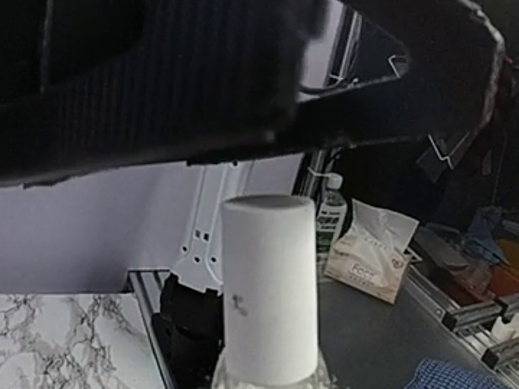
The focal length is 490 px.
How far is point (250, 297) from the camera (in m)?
0.076
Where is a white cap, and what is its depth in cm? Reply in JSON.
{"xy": [268, 229], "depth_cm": 7.4}
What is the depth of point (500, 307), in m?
0.839
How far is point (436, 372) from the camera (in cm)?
63.7
